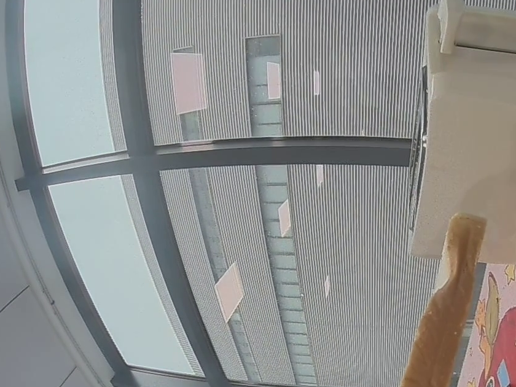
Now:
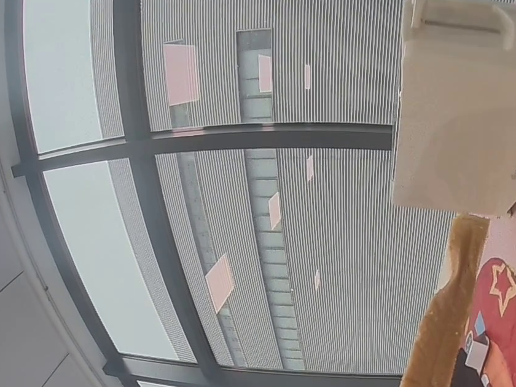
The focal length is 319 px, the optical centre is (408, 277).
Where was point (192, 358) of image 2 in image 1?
[201, 372]
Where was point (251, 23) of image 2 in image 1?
[259, 30]
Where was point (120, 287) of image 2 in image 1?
[129, 299]
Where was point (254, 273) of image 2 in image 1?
[264, 281]
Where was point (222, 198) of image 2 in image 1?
[230, 212]
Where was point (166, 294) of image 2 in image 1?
[175, 307]
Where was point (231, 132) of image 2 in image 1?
[241, 147]
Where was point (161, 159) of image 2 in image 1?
[170, 173]
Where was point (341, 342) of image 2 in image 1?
[352, 358]
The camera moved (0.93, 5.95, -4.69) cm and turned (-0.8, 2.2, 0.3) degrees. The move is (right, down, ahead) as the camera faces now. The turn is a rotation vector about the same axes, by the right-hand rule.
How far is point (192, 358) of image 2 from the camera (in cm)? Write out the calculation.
Match in image 1: (201, 372)
Lens distortion: too large to triangulate
Depth ≈ 183.8 cm
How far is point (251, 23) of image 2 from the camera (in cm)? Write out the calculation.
Match in image 1: (259, 30)
Lens distortion: too large to triangulate
Depth ≈ 89.2 cm
